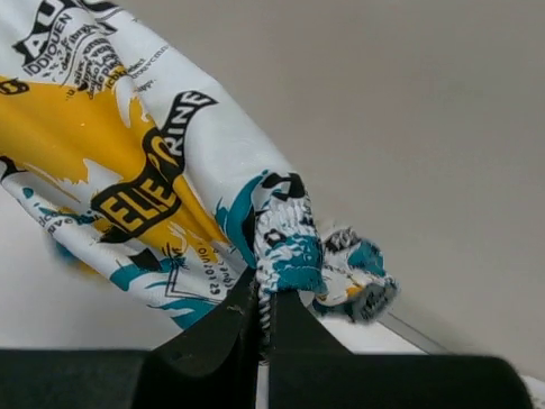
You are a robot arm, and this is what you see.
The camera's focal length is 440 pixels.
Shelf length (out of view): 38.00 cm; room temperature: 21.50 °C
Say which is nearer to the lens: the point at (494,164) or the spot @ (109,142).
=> The spot @ (109,142).
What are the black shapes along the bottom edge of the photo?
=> They appear to be the jaws of the gripper.
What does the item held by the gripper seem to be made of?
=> It seems to be made of thin, soft printed fabric.
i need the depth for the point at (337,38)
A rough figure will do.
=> 17 inches.
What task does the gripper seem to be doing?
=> It seems to be gripping and handling a piece of printed cloth.
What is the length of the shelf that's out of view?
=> 38.00 cm
